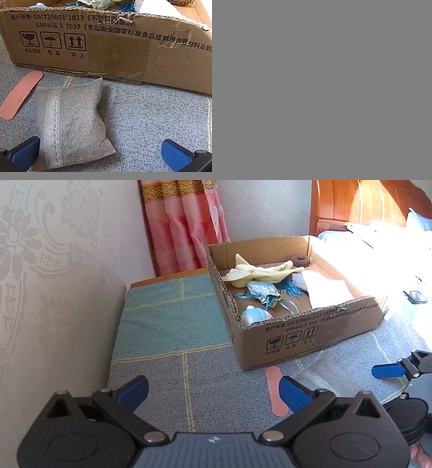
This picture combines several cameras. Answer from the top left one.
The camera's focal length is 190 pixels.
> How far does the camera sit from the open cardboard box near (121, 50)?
roughly 6.3 inches
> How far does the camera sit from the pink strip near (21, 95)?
roughly 7.0 inches
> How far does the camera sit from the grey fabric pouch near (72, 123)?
roughly 5.5 inches
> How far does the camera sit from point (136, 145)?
roughly 5.8 inches
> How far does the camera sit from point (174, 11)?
roughly 8.7 inches
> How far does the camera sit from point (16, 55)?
roughly 7.4 inches
